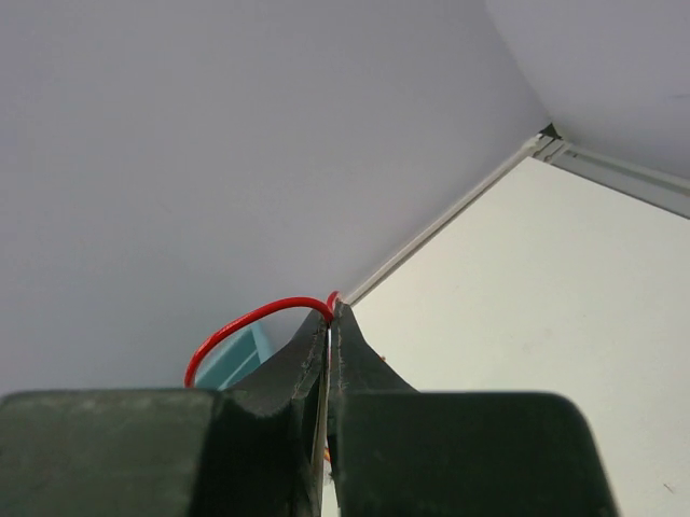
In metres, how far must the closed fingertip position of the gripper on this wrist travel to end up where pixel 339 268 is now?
0.588

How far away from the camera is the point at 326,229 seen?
0.699 meters

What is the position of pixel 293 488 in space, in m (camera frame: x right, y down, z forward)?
(-0.008, 0.034, 0.063)

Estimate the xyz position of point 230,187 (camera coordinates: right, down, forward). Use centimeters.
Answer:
(-17.5, -11.0, 63.6)

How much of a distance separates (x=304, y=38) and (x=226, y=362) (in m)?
0.520

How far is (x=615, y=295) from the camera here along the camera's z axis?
419mm

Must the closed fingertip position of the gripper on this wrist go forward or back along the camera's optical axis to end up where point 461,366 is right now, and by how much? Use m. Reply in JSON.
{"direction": "forward", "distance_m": 0.339}

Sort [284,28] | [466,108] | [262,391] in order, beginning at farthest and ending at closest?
1. [466,108]
2. [284,28]
3. [262,391]

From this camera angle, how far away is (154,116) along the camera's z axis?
570 mm

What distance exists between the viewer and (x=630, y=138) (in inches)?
20.72

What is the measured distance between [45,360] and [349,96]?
653 mm

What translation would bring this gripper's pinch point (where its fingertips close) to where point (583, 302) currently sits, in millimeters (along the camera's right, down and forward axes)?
(250, 23, 288)

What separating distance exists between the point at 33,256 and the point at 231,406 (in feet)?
2.425

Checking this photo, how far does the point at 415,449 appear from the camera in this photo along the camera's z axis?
0.031 m

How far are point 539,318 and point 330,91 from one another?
1.339ft

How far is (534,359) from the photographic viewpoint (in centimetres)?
43.3

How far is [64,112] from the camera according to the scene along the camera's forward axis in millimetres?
543

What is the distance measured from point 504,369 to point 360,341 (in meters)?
0.390

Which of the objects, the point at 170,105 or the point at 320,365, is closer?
the point at 320,365

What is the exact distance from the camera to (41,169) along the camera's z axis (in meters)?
0.568

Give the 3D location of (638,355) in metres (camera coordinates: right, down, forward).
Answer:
(0.254, 0.082, 0.368)

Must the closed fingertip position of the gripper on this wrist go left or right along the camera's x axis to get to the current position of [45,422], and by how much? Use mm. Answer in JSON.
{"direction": "left", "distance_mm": 18}

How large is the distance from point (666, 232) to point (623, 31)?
0.203 metres

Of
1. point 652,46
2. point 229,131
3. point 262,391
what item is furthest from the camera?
point 229,131

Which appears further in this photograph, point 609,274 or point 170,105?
point 170,105

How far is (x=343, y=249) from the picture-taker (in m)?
0.722

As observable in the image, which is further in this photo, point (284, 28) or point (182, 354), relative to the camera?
point (182, 354)
